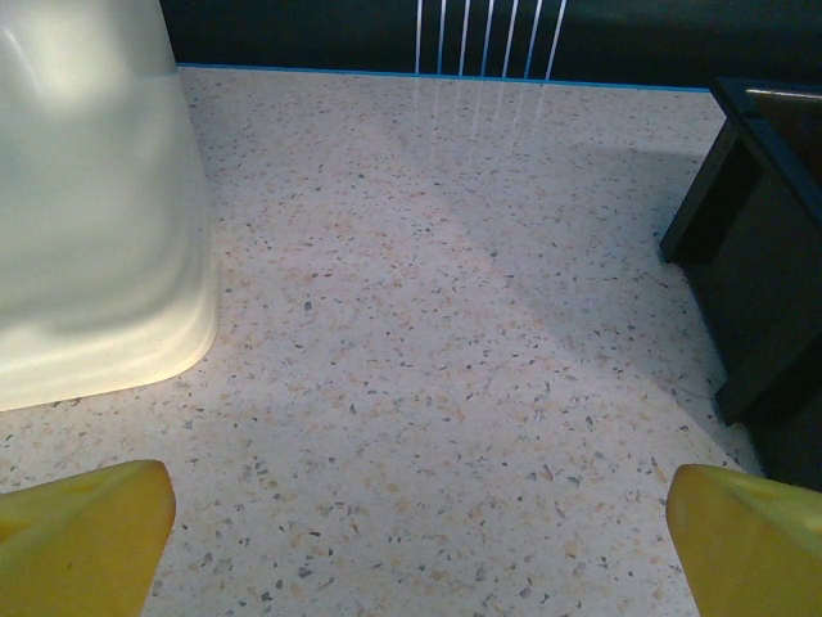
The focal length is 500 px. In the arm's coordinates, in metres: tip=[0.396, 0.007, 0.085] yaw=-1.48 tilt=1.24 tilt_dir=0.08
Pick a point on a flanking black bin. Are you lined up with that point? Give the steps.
Flanking black bin: pixel (743, 237)
Going straight down, the gripper lands at: (403, 600)
Error right in the picture: about 0.130 m
Error up in the picture: about 0.120 m
Picture right, in the arm's axes = (cos(yaw), sin(yaw)) = (cos(-1.48), sin(-1.48)) = (0.091, -0.996)
Picture up, in the arm's axes = (-sin(yaw), cos(yaw)) = (0.996, 0.091)
Move = error right * picture right + error up * picture up = 0.130 * (0.091, -0.996) + 0.120 * (0.996, 0.091) = (0.131, -0.119) m
Target = tip + move = (0.396, 0.007) + (0.131, -0.119) = (0.527, -0.112) m
Length of the move = sqrt(0.131^2 + (-0.119)^2) = 0.177 m
Lined up (within 0.02 m)? 0.177 >= 0.02, so no
